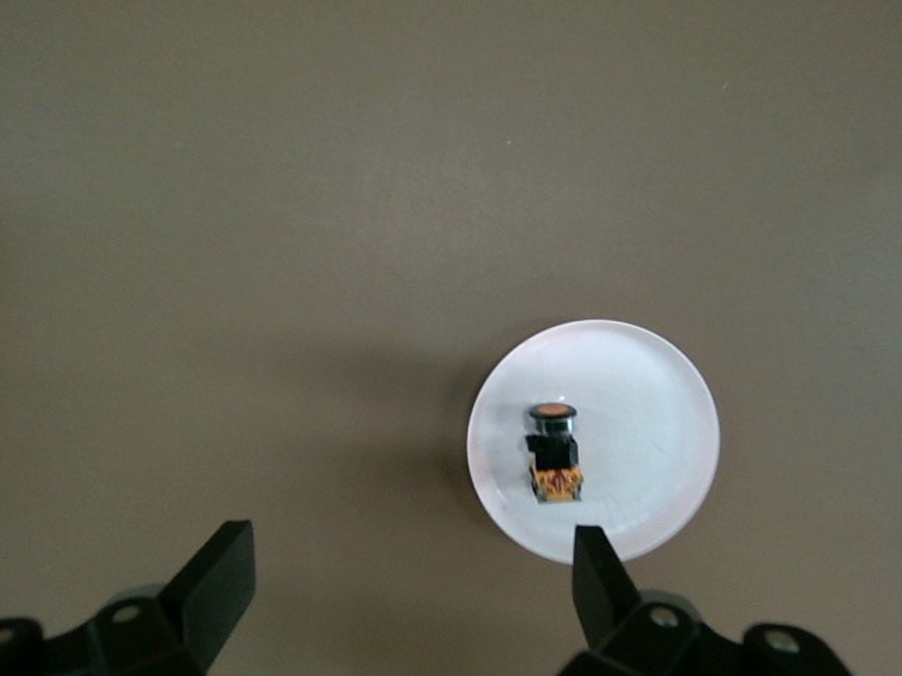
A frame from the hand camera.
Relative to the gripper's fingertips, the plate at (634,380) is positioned 15 centimeters to the right, 0 centimeters up and 24 centimeters forward.
